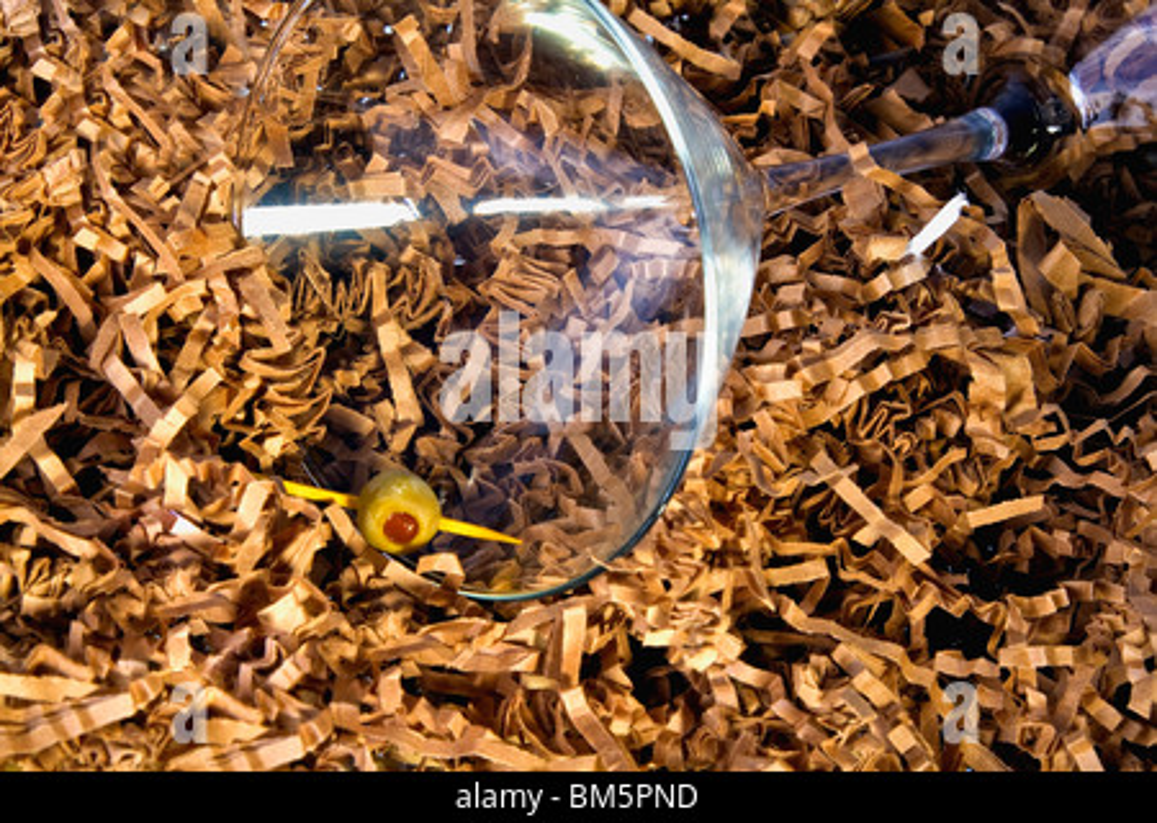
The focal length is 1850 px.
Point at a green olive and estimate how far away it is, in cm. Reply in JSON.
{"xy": [397, 513], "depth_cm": 40.3}
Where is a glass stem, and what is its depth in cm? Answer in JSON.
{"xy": [890, 158], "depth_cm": 45.7}
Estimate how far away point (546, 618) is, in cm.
40.8
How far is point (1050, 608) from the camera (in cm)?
42.2
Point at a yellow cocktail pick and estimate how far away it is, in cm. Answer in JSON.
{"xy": [440, 520], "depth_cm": 40.9}
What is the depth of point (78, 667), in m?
0.38
